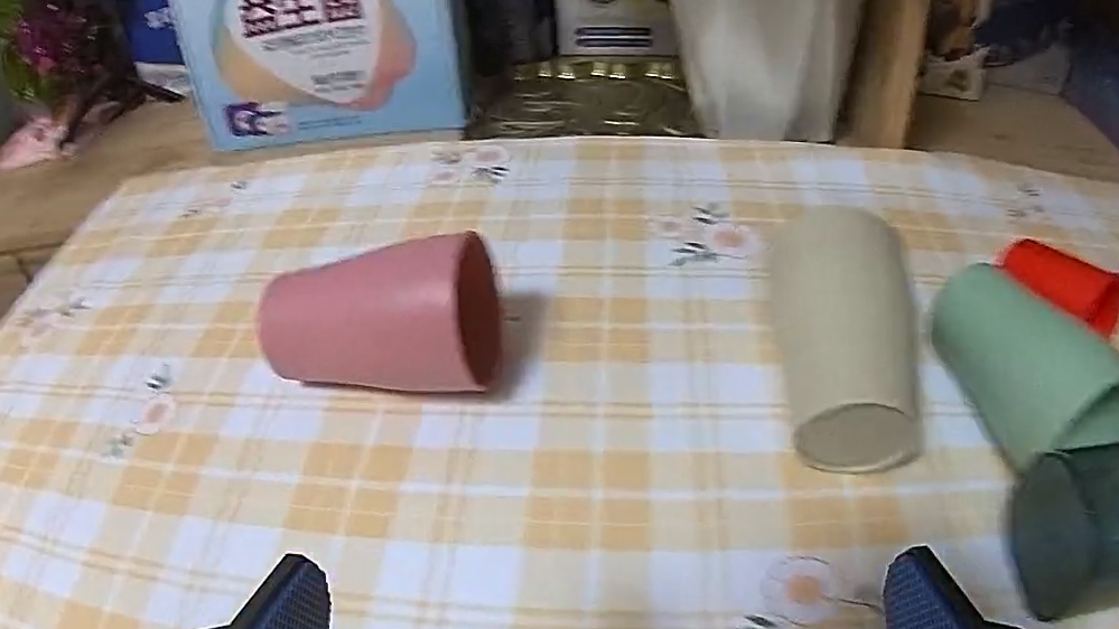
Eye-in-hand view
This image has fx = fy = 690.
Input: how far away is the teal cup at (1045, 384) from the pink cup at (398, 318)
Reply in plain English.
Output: The estimated distance from the teal cup at (1045, 384) to the pink cup at (398, 318) is 26.6 centimeters.
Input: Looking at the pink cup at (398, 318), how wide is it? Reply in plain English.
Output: The physical width of the pink cup at (398, 318) comes out to 6.2 centimeters.
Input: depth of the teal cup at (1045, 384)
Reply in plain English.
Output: The range from the camera to the teal cup at (1045, 384) is 23.6 centimeters.
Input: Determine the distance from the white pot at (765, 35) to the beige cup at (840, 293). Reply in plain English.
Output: A string stretched from the white pot at (765, 35) to the beige cup at (840, 293) would measure 27.1 centimeters.
